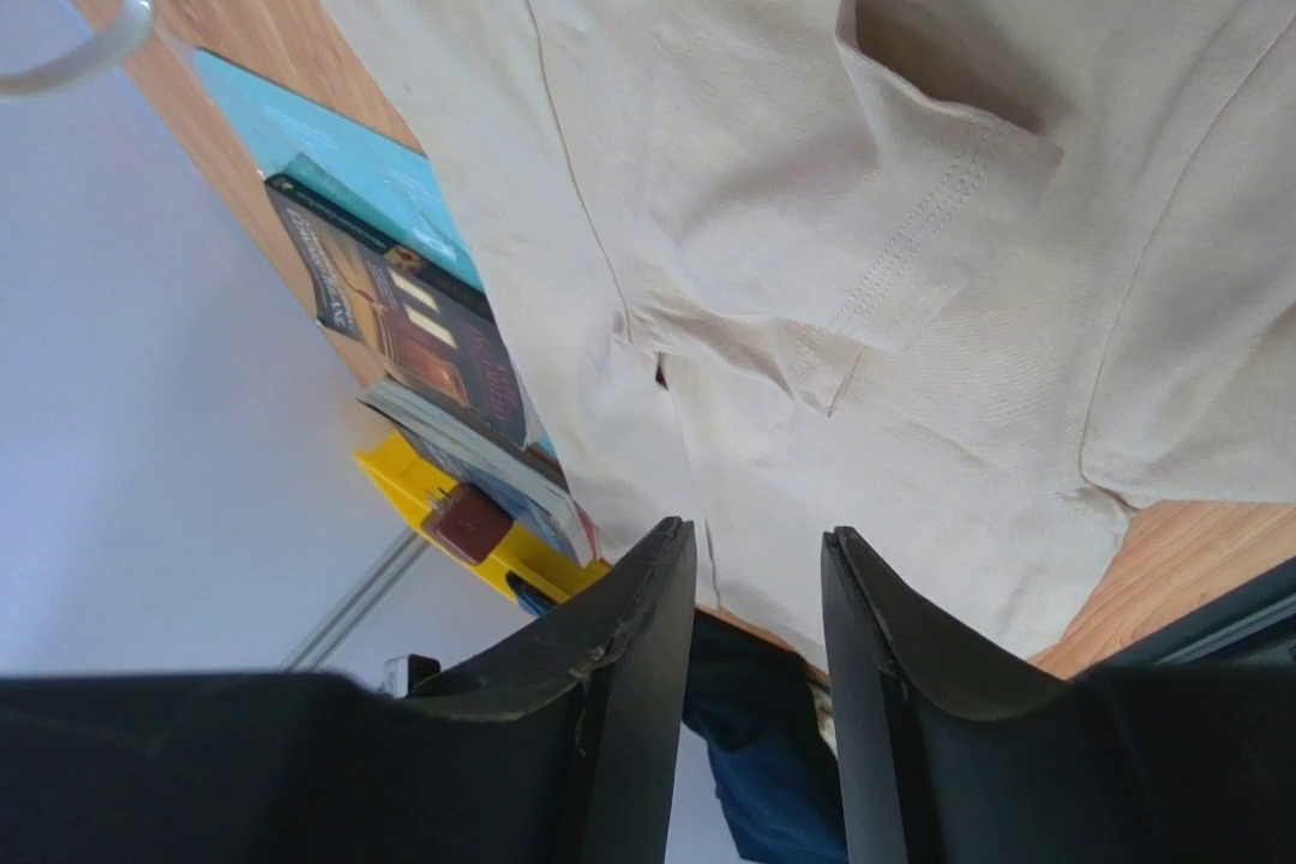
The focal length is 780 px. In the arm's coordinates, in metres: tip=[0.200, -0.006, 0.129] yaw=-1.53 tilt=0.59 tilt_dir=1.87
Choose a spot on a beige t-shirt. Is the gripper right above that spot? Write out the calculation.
Beige t-shirt: pixel (937, 271)
Where the gripper would land: (956, 235)
Gap right in the image ~ -0.003 m
Gap up in the image ~ -0.014 m
Image right, in the arm's axes = (cos(yaw), sin(yaw)) = (cos(-1.53), sin(-1.53)) = (0.041, -0.999)
Image up, in the arm's axes = (-sin(yaw), cos(yaw)) = (0.999, 0.041)
Move = gap right * image right + gap up * image up = -0.003 * (0.041, -0.999) + (-0.014) * (0.999, 0.041) = (-0.014, 0.002) m
Target = tip + move = (0.200, -0.006) + (-0.014, 0.002) = (0.186, -0.004) m
Length of the move = sqrt((-0.014)**2 + 0.002**2) = 0.014 m
Lined up (within 0.02 m)? 0.014 < 0.02, so yes
